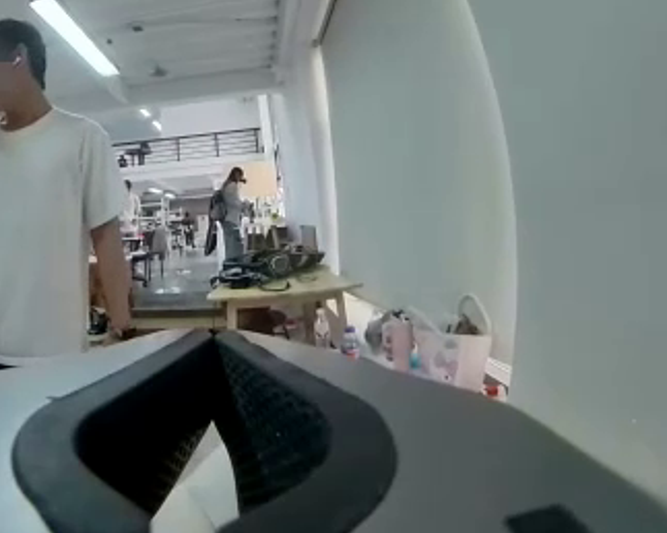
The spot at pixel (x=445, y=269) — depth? That's 4.4 ft.
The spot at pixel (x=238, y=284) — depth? That's 5.5 ft.
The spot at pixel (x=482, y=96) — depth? That's 2.9 ft.
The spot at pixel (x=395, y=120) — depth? That's 4.7 ft.
